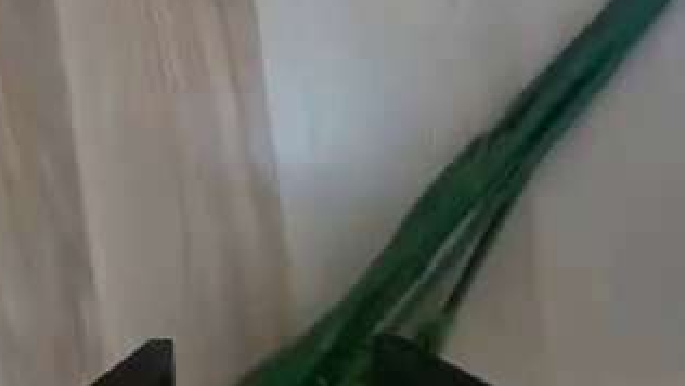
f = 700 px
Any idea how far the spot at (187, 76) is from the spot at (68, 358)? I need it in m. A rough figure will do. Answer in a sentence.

The direct distance between the spot at (187, 76) and the spot at (68, 358) works out to 0.07 meters.

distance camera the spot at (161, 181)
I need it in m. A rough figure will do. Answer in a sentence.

Seen from the camera, the spot at (161, 181) lies at a depth of 0.15 meters.

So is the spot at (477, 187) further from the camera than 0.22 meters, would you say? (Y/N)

N

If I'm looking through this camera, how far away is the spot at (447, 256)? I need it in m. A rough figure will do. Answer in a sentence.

The spot at (447, 256) has a depth from the camera of 0.14 meters.

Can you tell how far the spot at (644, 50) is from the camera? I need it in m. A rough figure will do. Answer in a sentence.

The spot at (644, 50) appears at a camera distance of 0.13 meters.

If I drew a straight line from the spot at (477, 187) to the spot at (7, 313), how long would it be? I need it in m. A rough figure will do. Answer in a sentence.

The segment joining the spot at (477, 187) and the spot at (7, 313) has a length of 0.11 meters.

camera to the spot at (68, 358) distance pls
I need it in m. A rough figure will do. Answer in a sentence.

In camera coordinates, the spot at (68, 358) has a depth of 0.16 meters.

